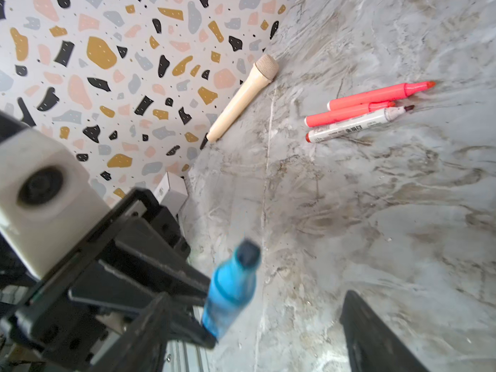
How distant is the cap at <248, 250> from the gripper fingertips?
44 mm
